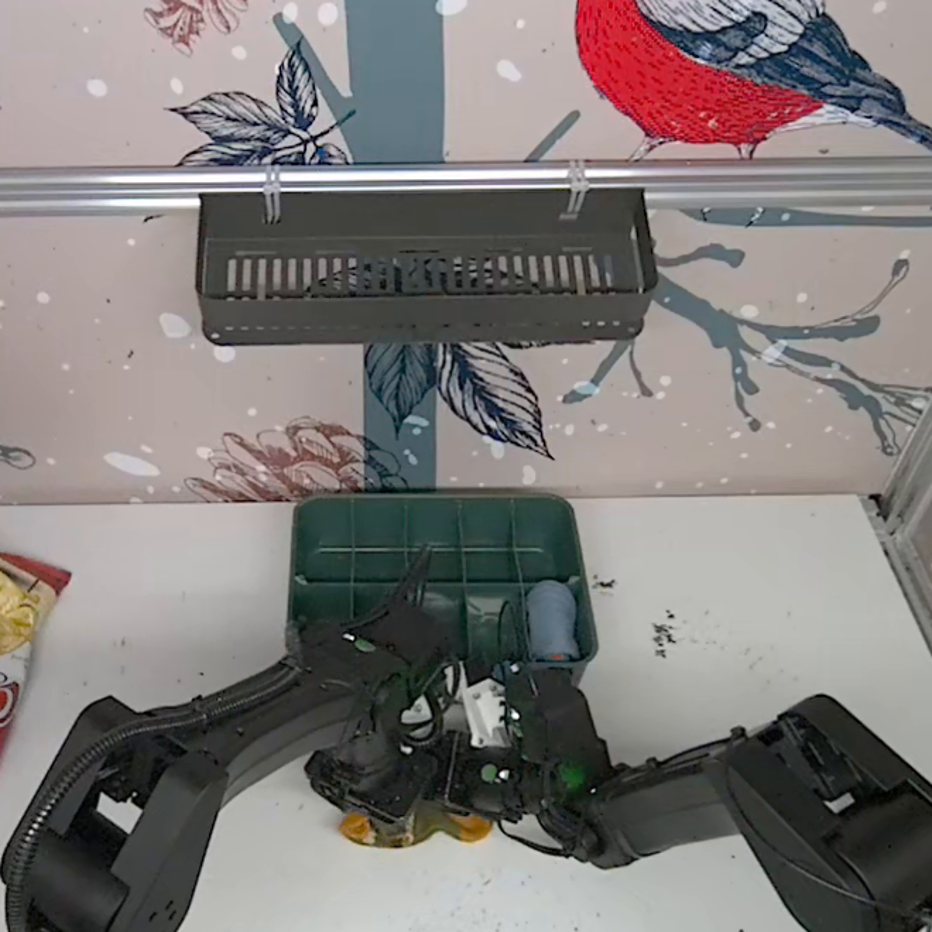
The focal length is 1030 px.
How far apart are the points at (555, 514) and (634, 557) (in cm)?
12.5
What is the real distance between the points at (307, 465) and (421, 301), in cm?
25.3
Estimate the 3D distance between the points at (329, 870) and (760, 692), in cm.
48.8
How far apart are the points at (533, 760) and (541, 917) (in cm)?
16.4
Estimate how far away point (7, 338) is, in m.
1.086
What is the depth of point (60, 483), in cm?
123.4
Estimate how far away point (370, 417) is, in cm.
118.2
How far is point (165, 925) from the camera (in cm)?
55.8
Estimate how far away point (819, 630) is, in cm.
111.2
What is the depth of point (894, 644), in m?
1.109
